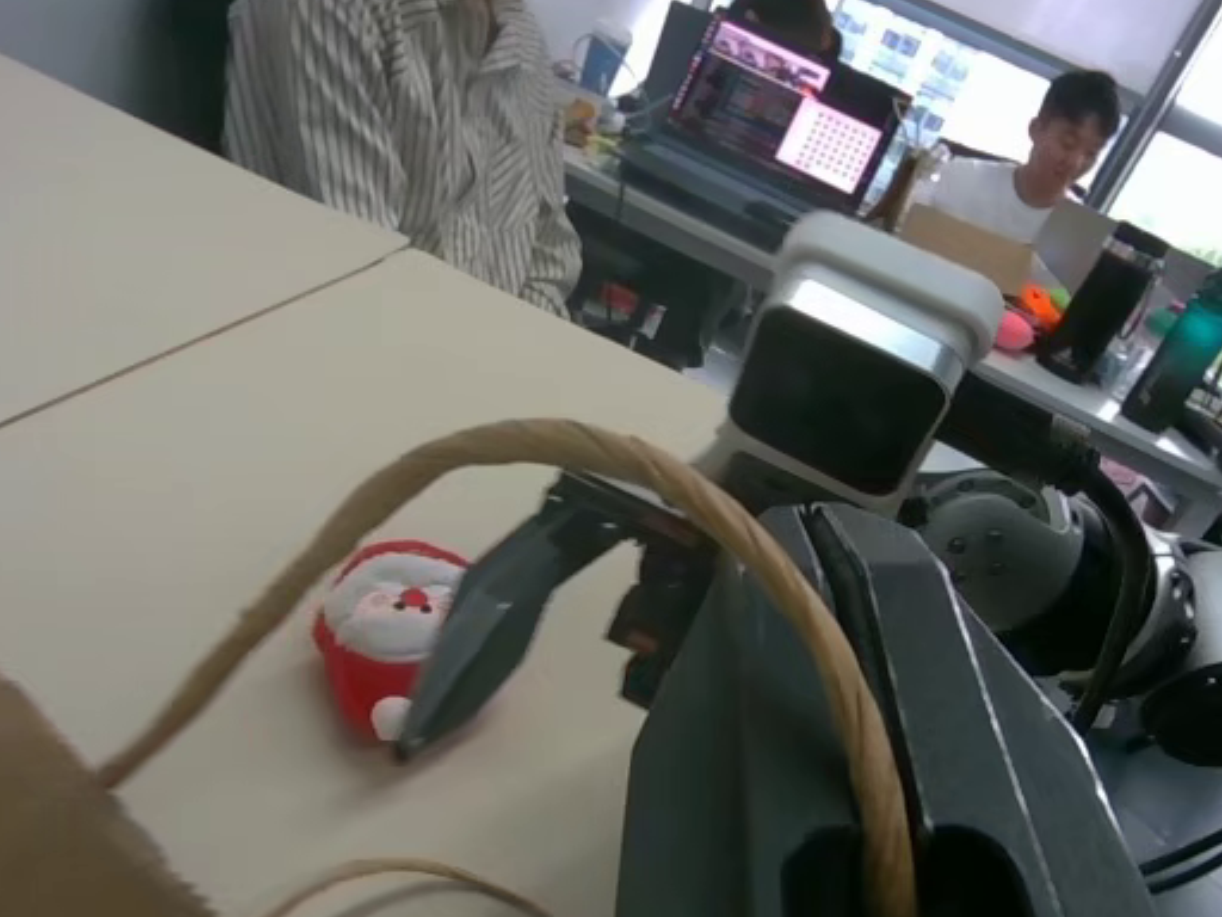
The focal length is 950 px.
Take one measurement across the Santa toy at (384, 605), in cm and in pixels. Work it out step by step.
Actual size: about 6.6 cm
Edge pixels: (339, 711), (412, 540)
Size in pixels = sqrt((412 - 339)^2 + (711 - 540)^2) = 186 px
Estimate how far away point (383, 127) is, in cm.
102.7
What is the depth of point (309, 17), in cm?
96.8
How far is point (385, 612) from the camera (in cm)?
30.6
